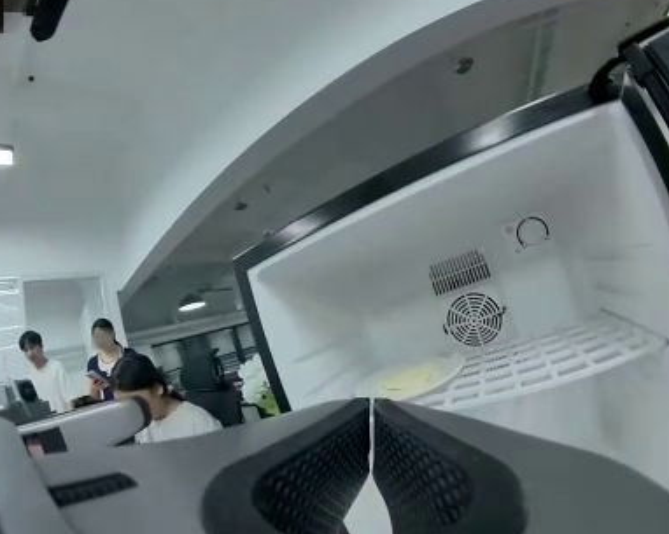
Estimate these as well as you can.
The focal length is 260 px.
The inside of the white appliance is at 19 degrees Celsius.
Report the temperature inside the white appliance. The inside of the white appliance is at 19 degrees Celsius.
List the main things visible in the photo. An open fridge with a white rack and a plate inside, a gripper, three people, a black office chair, white flowers and ceiling lights are in view.
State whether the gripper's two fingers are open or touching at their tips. touching at the tips
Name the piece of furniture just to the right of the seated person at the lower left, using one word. chair
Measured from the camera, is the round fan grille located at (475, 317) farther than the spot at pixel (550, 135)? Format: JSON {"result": true}
